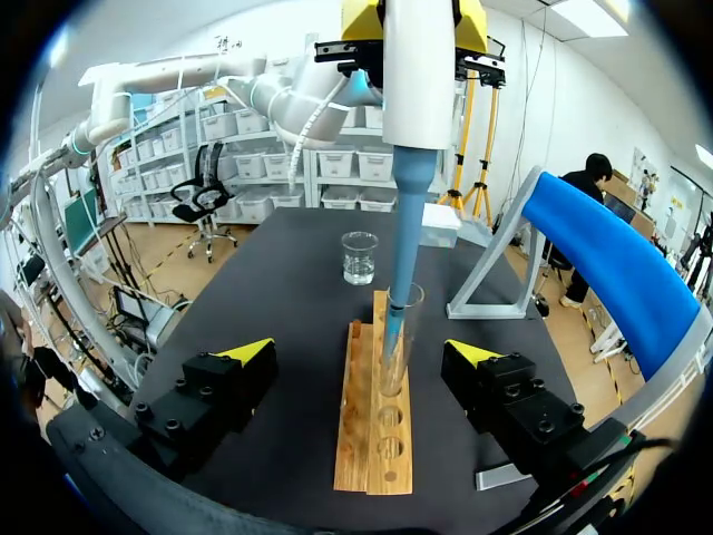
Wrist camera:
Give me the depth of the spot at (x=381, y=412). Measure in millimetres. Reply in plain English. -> Seen from the camera, the spot at (x=381, y=412) lies at a depth of 172mm.
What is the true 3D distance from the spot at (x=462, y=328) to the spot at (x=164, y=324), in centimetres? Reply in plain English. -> Measured in 3D, the distance from the spot at (x=462, y=328) to the spot at (x=164, y=324) is 117.1cm.
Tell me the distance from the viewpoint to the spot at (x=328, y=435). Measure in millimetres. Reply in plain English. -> Measured from the camera, the spot at (x=328, y=435) is 216mm away.
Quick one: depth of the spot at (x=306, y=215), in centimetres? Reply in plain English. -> Measured from the camera, the spot at (x=306, y=215) is 69.4cm away.
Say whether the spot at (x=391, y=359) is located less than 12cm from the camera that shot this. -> nope
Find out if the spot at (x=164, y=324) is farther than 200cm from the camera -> nope
